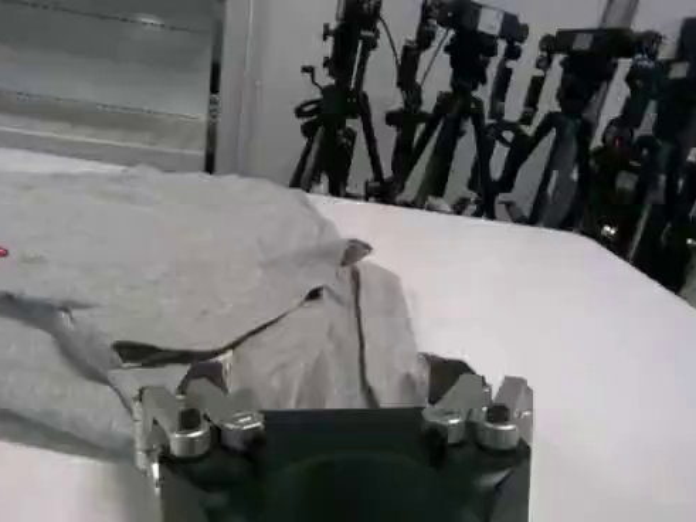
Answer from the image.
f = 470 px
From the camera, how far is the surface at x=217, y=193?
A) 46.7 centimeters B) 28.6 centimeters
A)
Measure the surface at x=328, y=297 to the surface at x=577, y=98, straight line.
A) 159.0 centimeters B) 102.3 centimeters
B)
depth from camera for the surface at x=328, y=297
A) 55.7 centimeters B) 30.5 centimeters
B)
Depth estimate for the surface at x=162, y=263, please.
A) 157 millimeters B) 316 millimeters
B)
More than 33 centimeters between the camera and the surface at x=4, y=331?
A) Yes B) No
B)
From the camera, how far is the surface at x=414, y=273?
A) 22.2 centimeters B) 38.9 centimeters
B)
